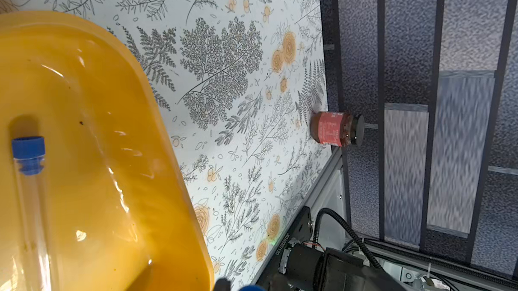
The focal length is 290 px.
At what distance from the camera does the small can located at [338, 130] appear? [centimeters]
around 49.8 cm
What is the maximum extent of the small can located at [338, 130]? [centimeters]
around 9.2 cm
